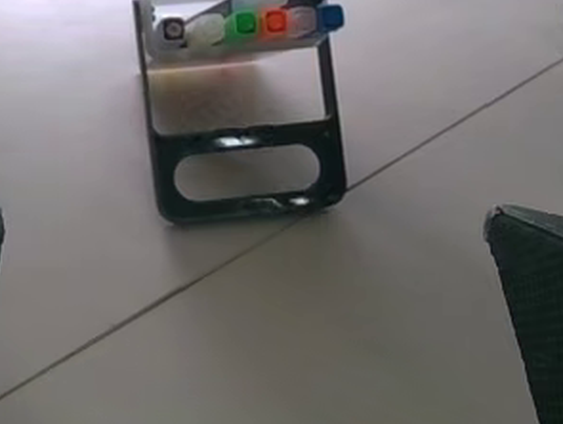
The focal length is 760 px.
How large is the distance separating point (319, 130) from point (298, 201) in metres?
0.029

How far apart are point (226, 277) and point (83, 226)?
2.47 inches

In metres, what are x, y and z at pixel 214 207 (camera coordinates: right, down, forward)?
(-0.026, -0.002, 0.293)

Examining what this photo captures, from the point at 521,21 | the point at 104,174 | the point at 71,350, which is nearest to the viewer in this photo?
the point at 71,350

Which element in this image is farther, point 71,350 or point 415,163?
point 415,163

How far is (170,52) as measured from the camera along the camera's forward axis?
0.877ft

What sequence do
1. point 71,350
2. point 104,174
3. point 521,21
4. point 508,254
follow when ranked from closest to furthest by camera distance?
1. point 508,254
2. point 71,350
3. point 104,174
4. point 521,21

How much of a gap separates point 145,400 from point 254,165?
12.6cm

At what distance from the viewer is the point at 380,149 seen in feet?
1.139

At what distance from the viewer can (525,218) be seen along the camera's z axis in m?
0.099

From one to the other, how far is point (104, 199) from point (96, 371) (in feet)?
0.298

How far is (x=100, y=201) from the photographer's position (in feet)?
1.003

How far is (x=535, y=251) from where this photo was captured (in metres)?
0.095

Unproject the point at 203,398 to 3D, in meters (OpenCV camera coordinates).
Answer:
(-0.024, 0.057, 0.233)

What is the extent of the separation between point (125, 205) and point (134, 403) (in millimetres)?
99

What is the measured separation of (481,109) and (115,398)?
0.788 feet

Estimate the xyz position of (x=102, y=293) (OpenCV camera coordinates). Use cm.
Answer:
(-6.4, 2.9, 26.4)

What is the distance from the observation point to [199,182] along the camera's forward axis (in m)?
0.313

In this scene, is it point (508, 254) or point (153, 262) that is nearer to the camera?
point (508, 254)

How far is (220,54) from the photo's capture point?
272 mm

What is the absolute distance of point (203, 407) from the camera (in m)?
0.230

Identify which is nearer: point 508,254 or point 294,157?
point 508,254

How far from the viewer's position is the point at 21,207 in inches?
11.87
